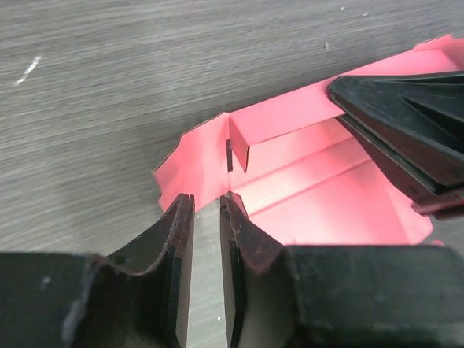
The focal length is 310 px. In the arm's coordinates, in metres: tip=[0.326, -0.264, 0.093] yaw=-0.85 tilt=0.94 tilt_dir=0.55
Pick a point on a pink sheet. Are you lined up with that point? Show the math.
Pink sheet: at (309, 186)
Spot straight below the gripper: (183, 196)
Gap right in the image ~ 0.098 m
Gap up in the image ~ 0.007 m
Image right, in the arm's axes = (cos(yaw), sin(yaw)) = (cos(-0.85), sin(-0.85)) = (0.660, -0.751)
Image up, in the arm's axes = (-sin(yaw), cos(yaw)) = (0.751, 0.660)
Move = gap right * image right + gap up * image up = 0.098 * (0.660, -0.751) + 0.007 * (0.751, 0.660) = (0.070, -0.069) m
Target = tip + move = (0.326, -0.264) + (0.070, -0.069) = (0.396, -0.333) m
Distance to move = sqrt(0.070**2 + (-0.069)**2) = 0.098 m
Lined up (within 0.02 m)? 0.098 >= 0.02, so no
